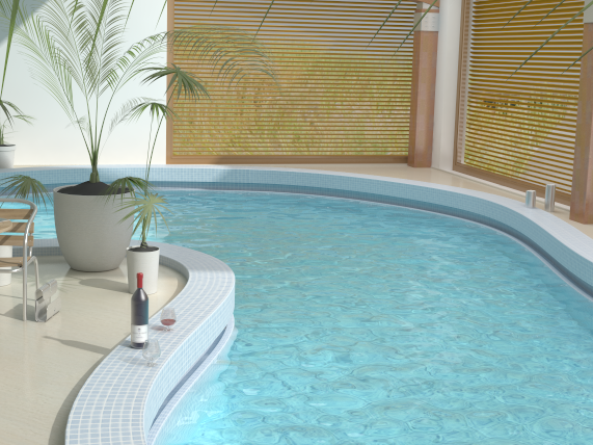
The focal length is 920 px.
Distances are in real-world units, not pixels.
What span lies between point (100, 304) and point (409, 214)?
249 inches

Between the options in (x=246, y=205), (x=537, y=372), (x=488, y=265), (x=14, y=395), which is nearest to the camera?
(x=14, y=395)

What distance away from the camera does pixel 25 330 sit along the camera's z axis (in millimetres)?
5841

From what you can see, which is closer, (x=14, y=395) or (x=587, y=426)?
(x=14, y=395)

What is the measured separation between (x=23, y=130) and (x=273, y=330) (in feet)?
26.7

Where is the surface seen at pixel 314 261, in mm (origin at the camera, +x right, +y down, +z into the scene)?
(174, 387, 9201)

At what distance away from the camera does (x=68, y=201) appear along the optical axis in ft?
23.6

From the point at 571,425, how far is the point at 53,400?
2868 mm

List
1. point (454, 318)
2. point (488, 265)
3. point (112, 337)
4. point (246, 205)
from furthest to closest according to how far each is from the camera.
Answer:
point (246, 205) → point (488, 265) → point (454, 318) → point (112, 337)

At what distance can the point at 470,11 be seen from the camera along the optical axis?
14.4 m

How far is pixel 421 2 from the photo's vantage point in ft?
48.0

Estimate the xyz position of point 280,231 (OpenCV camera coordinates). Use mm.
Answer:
(-182, 101, 10701)

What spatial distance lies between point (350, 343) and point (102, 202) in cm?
223

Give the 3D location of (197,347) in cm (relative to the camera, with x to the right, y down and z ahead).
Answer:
(-62, 78, 577)

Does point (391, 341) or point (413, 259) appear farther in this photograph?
point (413, 259)

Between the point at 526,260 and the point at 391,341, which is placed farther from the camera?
the point at 526,260

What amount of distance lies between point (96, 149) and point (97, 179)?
0.81 ft

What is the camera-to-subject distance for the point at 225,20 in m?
14.6

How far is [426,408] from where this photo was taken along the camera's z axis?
548 cm

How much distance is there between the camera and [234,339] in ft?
21.8

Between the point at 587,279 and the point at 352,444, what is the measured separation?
3.94m

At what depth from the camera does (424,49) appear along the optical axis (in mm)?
14698

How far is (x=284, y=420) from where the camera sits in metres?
5.21
